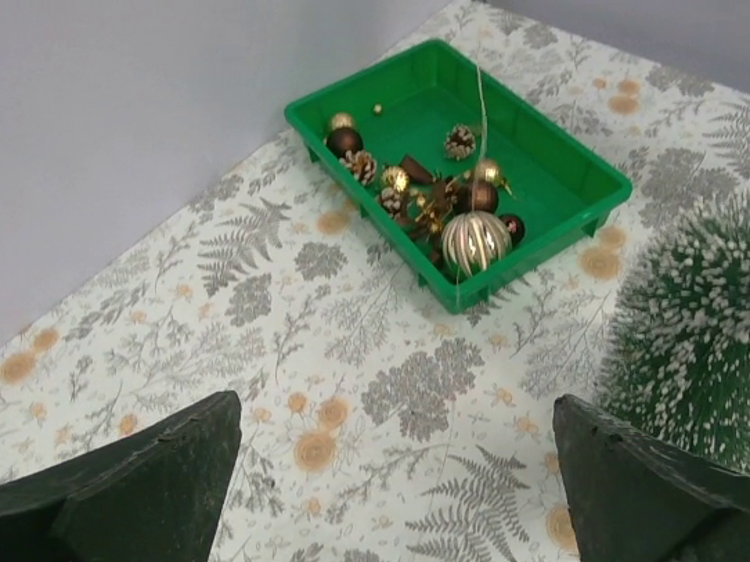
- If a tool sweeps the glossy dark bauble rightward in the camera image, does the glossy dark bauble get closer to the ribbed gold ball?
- Yes.
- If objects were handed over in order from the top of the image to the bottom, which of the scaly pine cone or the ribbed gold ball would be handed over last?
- The ribbed gold ball.
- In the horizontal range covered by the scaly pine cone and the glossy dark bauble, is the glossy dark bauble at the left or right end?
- Left.
